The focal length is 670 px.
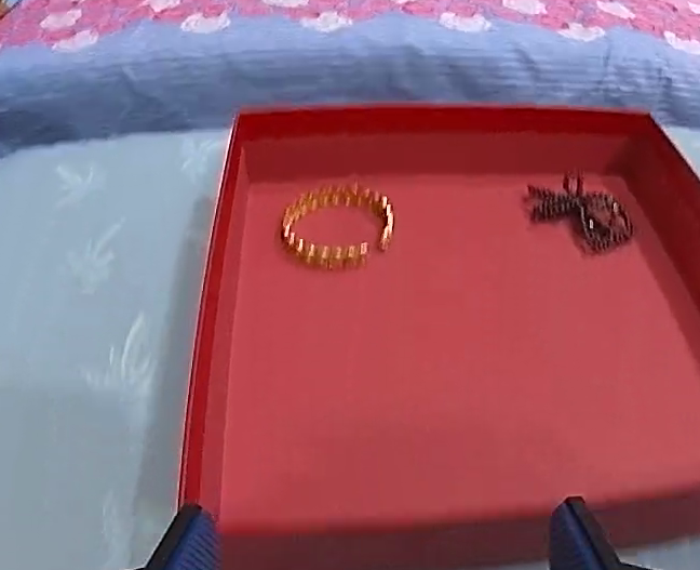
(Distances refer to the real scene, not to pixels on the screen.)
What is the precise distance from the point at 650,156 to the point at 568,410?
176mm

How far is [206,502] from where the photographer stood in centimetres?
21.6

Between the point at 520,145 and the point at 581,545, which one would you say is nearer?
the point at 581,545

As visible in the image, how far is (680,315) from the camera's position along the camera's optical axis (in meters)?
0.304

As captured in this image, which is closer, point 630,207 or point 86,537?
point 86,537

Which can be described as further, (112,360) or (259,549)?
(112,360)

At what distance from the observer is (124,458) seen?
0.255 meters

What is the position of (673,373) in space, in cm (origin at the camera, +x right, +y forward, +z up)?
(14.9, 27.9, -3.9)

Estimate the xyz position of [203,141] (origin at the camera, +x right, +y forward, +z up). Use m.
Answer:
(-0.096, 0.424, 0.095)

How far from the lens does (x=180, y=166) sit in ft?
1.326

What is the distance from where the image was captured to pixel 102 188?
0.391 m

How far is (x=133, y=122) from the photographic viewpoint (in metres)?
0.469

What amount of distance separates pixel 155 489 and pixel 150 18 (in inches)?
15.25

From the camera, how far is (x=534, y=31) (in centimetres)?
47.0

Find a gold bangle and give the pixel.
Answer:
[338, 226]

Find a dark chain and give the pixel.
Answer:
[581,219]

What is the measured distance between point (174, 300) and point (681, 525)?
0.246m

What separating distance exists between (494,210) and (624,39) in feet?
0.752

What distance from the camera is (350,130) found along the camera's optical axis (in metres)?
0.363
